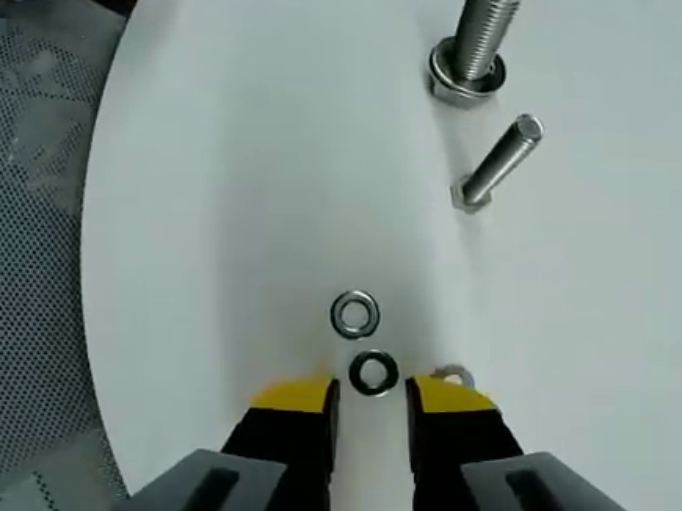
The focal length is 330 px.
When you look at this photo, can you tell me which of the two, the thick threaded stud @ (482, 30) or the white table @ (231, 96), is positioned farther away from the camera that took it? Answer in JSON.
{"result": "white table"}
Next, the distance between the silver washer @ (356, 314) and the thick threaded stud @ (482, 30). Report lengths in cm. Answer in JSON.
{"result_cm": 12.1}
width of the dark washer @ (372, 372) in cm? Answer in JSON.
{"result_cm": 2.0}
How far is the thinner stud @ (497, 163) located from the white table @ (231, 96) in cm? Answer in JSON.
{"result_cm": 13.2}
